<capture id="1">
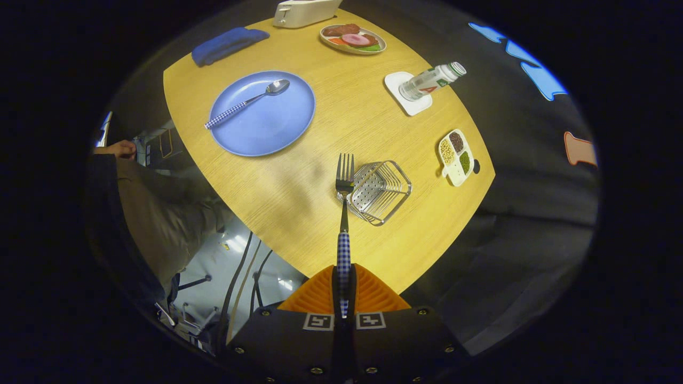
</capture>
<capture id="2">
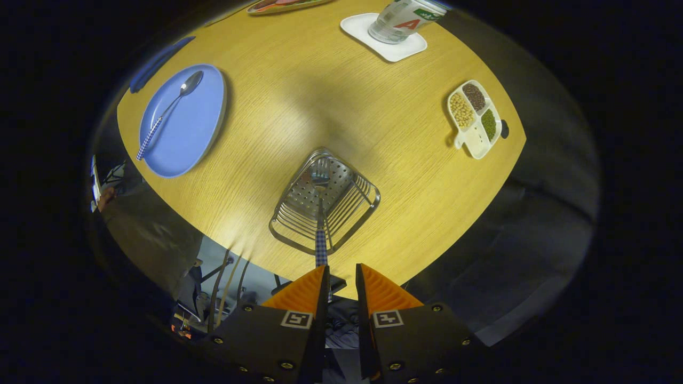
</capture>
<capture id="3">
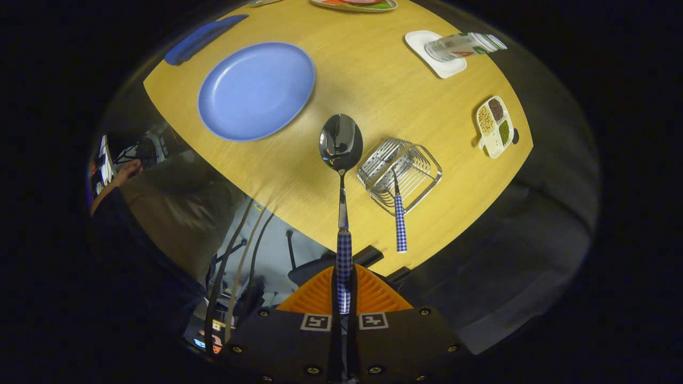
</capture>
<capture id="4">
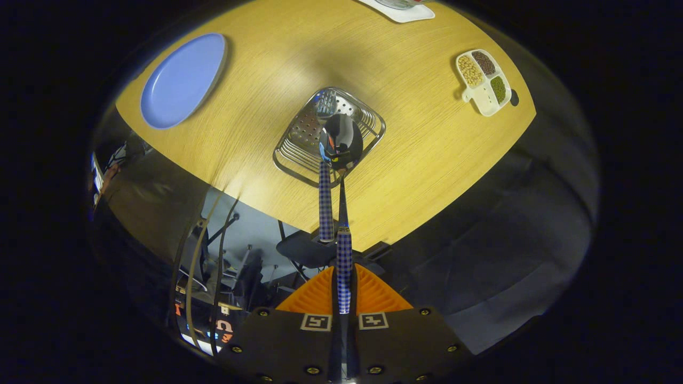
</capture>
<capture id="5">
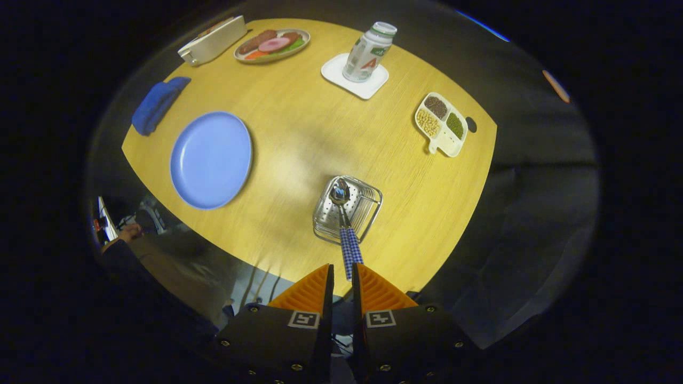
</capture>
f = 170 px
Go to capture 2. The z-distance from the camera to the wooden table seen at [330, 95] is 0.197 m.
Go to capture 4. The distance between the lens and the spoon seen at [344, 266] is 0.126 m.
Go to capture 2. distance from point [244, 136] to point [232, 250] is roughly 0.232 m
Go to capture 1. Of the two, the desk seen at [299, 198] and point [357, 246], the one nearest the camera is the desk seen at [299, 198].
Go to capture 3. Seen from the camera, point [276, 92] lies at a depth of 0.211 m.
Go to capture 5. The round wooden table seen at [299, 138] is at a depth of 0.298 m.
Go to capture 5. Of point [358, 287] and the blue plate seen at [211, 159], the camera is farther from the blue plate seen at [211, 159].
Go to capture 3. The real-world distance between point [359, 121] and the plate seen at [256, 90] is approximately 0.188 m.
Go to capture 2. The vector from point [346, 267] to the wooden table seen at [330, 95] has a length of 0.354 m.
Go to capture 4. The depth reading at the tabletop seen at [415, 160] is 0.298 m.
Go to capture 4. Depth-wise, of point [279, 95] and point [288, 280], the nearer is point [279, 95].
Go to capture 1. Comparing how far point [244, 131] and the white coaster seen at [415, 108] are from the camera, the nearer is point [244, 131].
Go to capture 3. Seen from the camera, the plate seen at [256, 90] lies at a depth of 0.203 m.
